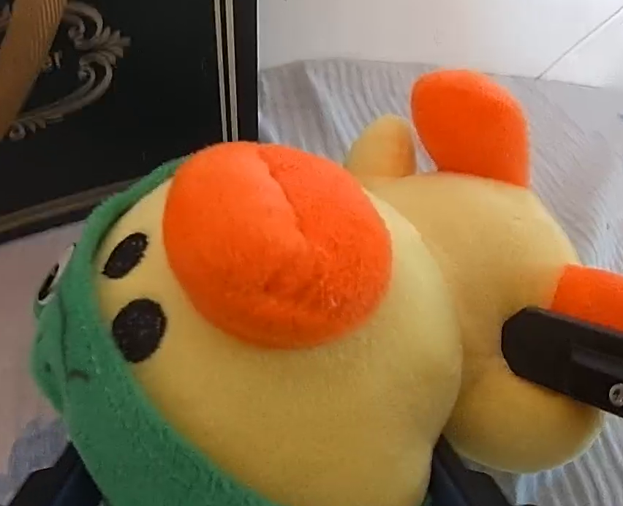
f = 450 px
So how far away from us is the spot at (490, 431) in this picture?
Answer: 104 mm
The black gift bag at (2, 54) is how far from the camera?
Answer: 123 mm
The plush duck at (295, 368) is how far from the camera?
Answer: 71 mm
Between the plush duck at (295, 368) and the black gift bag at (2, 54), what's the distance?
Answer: 151 mm
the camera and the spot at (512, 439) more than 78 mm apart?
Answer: yes
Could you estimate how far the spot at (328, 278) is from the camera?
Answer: 68 mm
